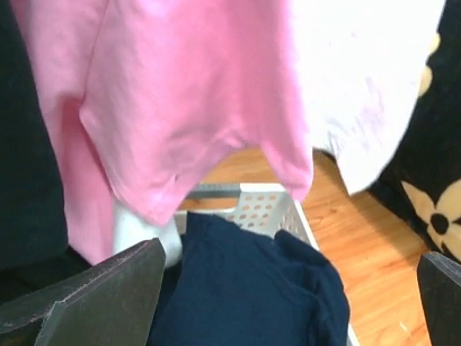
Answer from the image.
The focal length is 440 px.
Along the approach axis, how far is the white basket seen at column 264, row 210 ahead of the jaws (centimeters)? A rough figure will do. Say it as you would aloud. Twenty-five centimetres
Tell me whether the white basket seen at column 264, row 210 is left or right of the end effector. Left
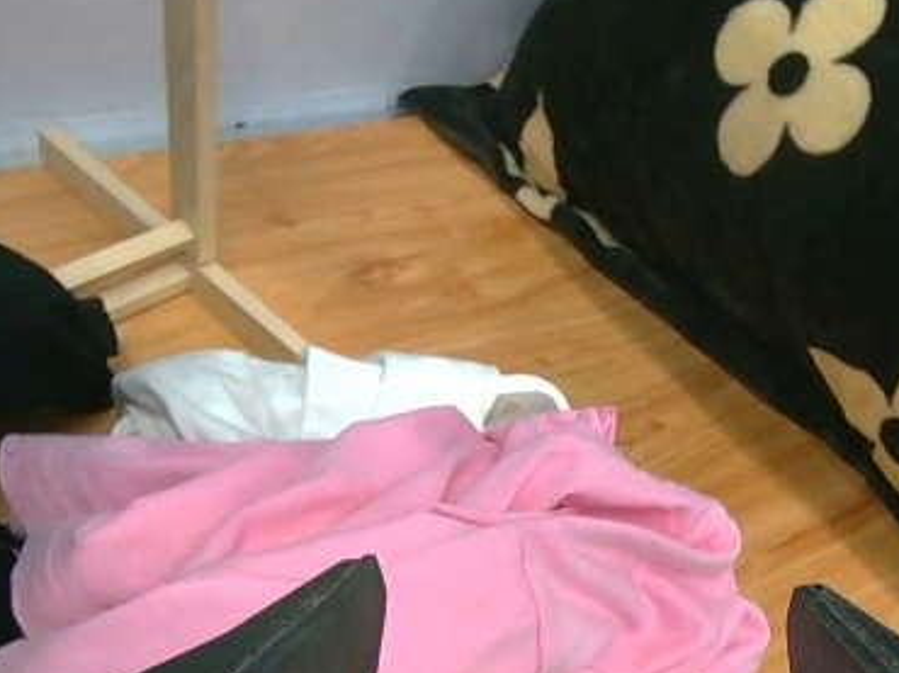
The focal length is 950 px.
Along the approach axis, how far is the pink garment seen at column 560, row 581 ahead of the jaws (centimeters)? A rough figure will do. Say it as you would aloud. Eight centimetres
